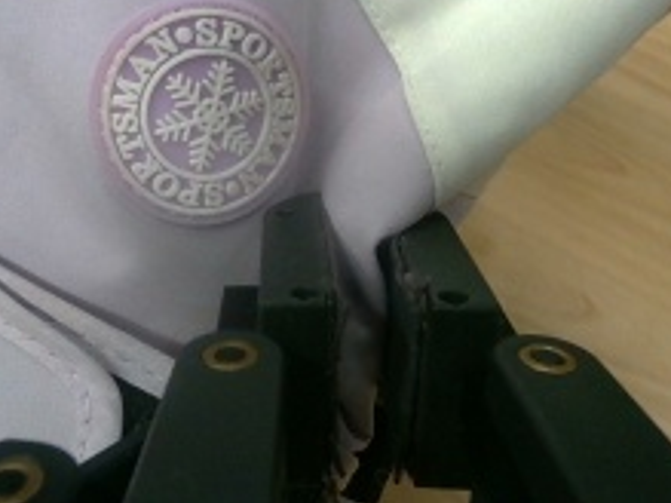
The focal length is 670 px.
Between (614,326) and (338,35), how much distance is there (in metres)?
0.190

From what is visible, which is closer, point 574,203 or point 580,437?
point 580,437

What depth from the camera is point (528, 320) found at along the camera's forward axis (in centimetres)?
24.4

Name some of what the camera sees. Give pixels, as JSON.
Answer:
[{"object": "round lilac badge", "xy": [197, 111]}]

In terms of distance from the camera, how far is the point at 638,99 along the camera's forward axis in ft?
0.958

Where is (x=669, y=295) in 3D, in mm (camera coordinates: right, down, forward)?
(118, 15, 247)

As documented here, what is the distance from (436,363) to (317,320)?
0.049ft

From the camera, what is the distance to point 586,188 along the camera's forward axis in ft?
0.886

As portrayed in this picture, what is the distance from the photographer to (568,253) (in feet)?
0.842

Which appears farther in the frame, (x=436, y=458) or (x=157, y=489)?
(x=436, y=458)

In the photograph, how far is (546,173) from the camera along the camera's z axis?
275 mm

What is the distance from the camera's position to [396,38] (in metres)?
0.087

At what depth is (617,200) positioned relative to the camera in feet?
0.876

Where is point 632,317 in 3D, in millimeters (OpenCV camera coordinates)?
(104, 23, 243)

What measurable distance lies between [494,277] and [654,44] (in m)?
0.145

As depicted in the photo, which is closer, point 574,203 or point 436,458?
point 436,458

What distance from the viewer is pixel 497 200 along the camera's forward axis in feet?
0.880
